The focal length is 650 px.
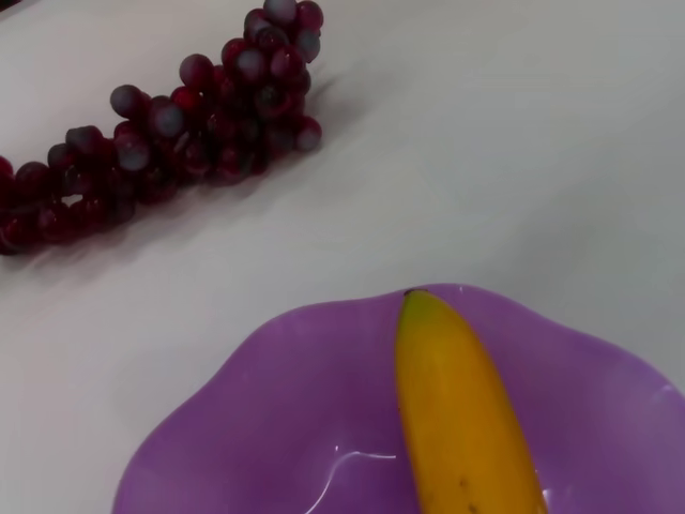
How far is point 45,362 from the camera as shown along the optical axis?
0.316m

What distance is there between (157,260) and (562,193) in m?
0.219

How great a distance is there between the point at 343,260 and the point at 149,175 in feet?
0.364

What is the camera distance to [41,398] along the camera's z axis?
305 millimetres

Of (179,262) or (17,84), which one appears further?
(17,84)

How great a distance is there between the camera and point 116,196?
0.341 m

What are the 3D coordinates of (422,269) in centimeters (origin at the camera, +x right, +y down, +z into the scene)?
(3.7, 0.5, 32.9)

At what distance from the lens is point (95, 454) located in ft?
0.944

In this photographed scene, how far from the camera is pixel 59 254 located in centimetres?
35.3

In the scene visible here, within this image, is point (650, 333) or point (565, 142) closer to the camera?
point (650, 333)

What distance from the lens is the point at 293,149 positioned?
377mm

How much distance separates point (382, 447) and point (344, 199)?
0.474ft

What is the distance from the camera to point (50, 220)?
1.069ft

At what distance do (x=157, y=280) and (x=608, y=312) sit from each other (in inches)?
8.84

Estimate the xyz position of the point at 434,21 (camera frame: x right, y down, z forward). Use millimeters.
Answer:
(57, -159, 438)

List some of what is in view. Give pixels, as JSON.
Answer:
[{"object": "banana", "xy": [455, 406]}]

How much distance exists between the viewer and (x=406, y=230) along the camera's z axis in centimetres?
34.4

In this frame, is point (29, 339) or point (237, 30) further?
point (237, 30)
